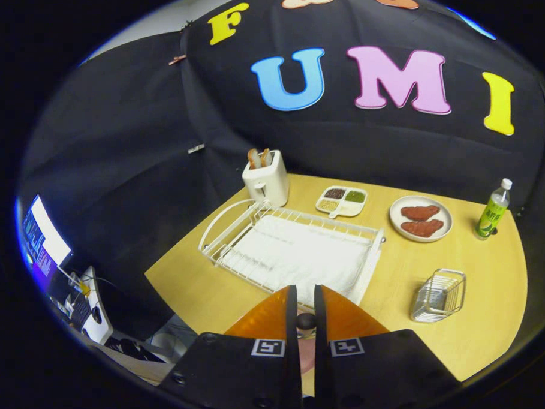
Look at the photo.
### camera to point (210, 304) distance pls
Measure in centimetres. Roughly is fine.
Roughly 41 cm.

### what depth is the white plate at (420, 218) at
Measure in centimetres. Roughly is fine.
It's 44 cm away.

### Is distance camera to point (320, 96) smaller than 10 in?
No.

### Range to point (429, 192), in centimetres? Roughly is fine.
Approximately 59 cm.

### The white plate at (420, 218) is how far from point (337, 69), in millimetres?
That's roughly 635 mm.

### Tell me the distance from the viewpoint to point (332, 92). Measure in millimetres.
About 578 mm from the camera.

